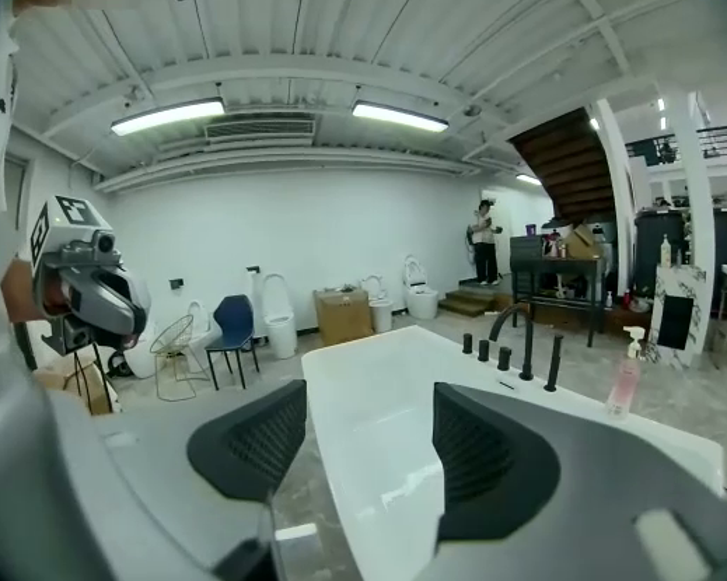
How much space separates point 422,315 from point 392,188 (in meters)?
2.208

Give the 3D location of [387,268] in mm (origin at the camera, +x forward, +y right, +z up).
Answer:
(3500, 396, 374)

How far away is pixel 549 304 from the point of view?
198.2 centimetres

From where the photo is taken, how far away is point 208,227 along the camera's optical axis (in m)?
2.577

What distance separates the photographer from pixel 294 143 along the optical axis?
7.647ft

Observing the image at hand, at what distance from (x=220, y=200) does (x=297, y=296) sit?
1796mm

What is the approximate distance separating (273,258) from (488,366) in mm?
2921

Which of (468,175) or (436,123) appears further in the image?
(468,175)

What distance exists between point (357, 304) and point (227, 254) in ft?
6.521

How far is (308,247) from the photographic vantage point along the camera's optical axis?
3076 millimetres

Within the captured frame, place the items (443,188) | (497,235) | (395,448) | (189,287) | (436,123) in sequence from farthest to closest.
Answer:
(497,235) → (443,188) → (189,287) → (436,123) → (395,448)

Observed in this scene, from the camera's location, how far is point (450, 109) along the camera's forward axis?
2.106 meters

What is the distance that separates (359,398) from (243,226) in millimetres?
2785

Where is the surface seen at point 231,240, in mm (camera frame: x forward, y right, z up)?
(2713, -1871, 701)

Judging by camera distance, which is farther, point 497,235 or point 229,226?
point 497,235

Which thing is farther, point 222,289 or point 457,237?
point 457,237

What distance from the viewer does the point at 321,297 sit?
101.89 inches

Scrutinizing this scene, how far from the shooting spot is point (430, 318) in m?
3.246

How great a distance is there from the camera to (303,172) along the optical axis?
2918mm

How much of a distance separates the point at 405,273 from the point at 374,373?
2535 millimetres

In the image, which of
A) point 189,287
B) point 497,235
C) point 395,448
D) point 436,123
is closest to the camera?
point 395,448

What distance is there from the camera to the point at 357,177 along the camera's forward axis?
319.2 cm

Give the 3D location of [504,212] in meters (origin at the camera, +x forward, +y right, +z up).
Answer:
(4.309, 3.381, 1.868)
